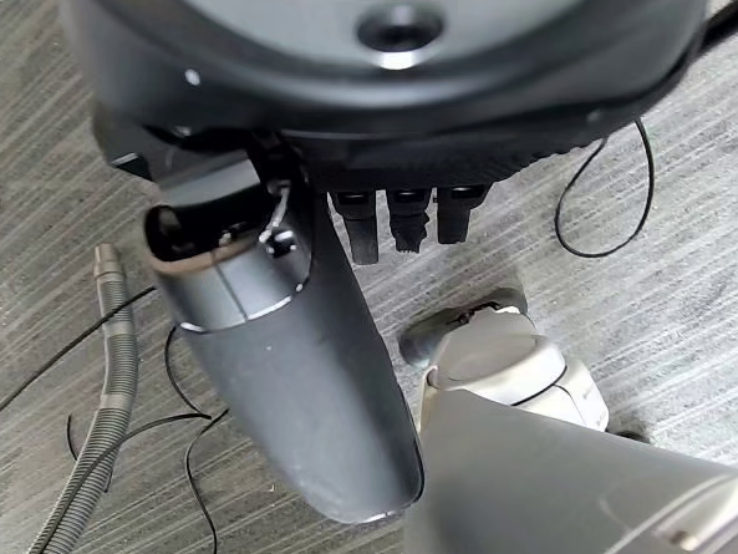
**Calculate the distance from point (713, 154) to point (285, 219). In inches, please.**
Somewhere around 26.1 in.

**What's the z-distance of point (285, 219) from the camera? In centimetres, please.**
Roughly 6.2 cm.

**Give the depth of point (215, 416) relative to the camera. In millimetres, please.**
I'd say 617 mm.

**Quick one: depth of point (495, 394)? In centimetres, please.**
23.9 cm, roughly.

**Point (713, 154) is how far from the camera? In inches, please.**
19.9 in from the camera.

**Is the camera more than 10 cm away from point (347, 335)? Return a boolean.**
false

